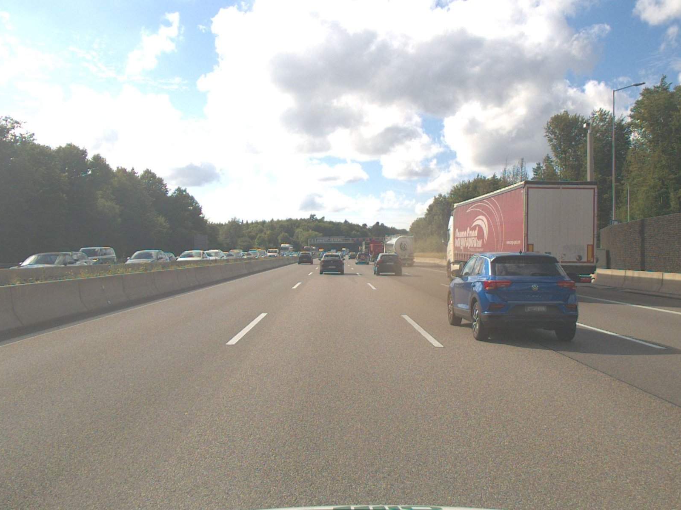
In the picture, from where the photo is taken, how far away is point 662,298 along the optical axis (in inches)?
952

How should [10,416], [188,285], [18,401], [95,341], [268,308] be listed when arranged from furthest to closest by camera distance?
[188,285] → [268,308] → [95,341] → [18,401] → [10,416]

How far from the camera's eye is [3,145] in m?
73.3

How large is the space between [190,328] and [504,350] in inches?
248

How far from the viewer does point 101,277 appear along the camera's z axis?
1849 cm

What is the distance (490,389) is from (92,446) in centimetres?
438

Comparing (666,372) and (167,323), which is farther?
(167,323)

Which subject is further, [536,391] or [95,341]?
[95,341]

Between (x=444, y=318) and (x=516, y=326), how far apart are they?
5.82 m

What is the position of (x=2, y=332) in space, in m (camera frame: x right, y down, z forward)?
(-6.03, 1.31, 12.36)

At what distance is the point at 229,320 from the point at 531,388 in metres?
8.83

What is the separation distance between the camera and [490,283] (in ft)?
38.0

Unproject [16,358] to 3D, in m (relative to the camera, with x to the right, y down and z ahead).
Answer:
(-4.60, 1.40, 9.85)

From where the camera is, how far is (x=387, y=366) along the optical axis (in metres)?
9.26

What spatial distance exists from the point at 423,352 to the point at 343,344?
5.17 ft

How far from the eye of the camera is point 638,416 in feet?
21.2

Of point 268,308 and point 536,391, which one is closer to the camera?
point 536,391

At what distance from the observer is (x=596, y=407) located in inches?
272

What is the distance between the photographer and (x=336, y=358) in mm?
10071

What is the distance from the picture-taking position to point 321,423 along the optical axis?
20.2ft

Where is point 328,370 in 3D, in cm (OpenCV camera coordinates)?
(-16, 143, 891)

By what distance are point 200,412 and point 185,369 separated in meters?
2.45

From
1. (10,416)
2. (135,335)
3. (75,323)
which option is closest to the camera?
(10,416)
